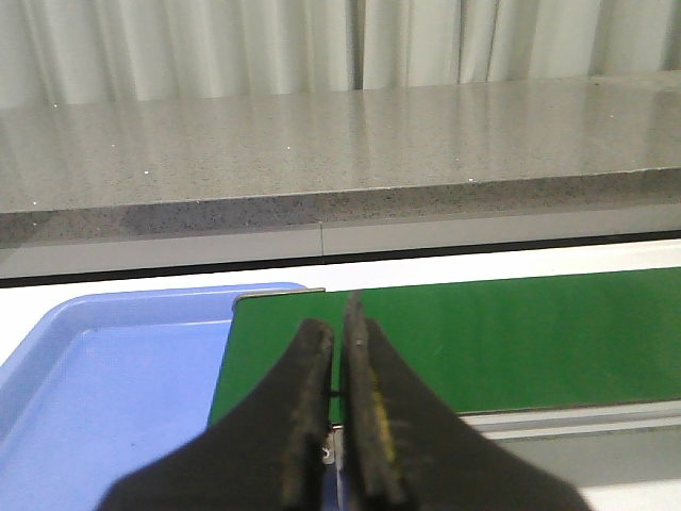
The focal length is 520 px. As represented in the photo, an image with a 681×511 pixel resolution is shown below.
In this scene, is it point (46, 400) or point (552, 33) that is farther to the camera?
point (552, 33)

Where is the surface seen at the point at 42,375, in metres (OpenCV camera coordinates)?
(-0.264, 0.126, 0.463)

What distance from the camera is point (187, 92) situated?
116.8 centimetres

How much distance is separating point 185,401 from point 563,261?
17.12 inches

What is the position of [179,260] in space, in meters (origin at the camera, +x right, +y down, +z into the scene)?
(-0.196, 0.034, 0.632)

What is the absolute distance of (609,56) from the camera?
1.133 metres

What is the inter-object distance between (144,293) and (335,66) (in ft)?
2.435

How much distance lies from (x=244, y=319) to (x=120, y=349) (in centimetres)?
16.3

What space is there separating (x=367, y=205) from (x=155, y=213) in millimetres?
244

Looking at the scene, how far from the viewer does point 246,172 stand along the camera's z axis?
0.677 metres

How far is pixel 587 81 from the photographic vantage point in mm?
1081

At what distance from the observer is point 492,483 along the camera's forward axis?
6.3cm

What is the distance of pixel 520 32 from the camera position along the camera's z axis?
109.6 centimetres

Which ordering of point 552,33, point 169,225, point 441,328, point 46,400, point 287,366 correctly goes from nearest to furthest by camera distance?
point 287,366 → point 441,328 → point 46,400 → point 169,225 → point 552,33

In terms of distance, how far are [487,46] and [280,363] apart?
1134 mm

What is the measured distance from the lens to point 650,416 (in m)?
0.320

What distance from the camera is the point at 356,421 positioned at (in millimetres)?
86

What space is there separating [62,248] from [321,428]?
620 mm

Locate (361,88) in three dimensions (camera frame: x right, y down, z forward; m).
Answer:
(0.044, -0.314, 1.149)

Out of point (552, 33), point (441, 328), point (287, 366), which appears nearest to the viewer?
point (287, 366)

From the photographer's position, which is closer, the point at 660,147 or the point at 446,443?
the point at 446,443

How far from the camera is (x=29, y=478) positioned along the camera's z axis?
37.0cm

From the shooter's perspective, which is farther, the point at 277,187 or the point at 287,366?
the point at 277,187
